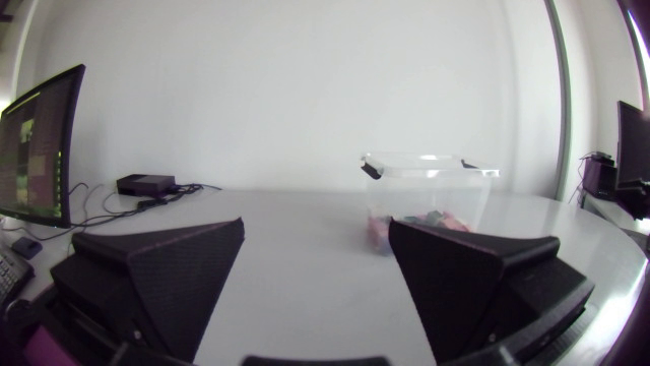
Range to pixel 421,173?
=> About 346mm.
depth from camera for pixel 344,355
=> About 197mm.
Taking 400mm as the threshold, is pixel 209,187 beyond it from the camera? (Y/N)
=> Y.
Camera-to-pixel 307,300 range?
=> About 296mm.
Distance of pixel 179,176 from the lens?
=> About 805mm.
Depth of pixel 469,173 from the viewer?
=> About 355mm.
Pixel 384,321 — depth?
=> About 246mm.
